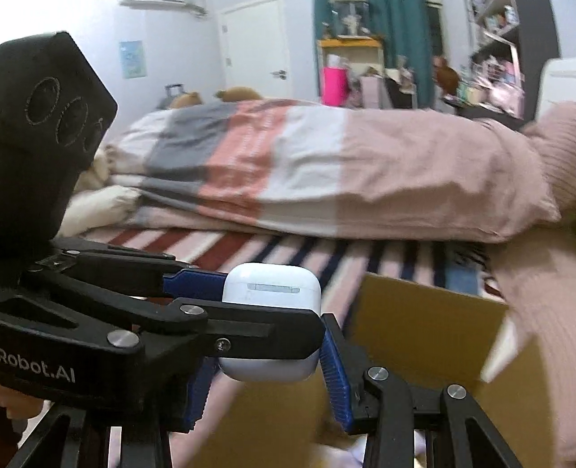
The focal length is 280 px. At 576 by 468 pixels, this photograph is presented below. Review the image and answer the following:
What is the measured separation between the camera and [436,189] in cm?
42.8

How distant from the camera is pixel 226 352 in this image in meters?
0.07

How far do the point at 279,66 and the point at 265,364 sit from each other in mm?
3315

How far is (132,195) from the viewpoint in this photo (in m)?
0.65

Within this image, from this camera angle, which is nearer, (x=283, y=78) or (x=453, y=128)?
(x=453, y=128)

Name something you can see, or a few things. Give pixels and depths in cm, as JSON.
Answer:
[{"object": "case", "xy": [271, 294], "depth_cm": 11.4}]

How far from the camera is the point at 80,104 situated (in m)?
0.08

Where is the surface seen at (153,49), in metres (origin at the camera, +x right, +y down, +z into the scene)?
(-1.308, -1.919, 2.103)

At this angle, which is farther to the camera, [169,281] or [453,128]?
[453,128]

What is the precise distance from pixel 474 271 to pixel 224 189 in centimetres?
55.3

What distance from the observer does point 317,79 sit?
8.747ft

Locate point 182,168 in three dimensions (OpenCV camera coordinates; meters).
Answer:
(-0.255, -0.164, 0.626)

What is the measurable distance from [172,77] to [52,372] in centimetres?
315.4

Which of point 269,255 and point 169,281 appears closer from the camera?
point 169,281

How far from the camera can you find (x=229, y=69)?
3010 mm

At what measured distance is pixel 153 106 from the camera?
2.31m

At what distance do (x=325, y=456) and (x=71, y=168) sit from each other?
273 mm

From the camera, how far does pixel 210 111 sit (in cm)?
70.8
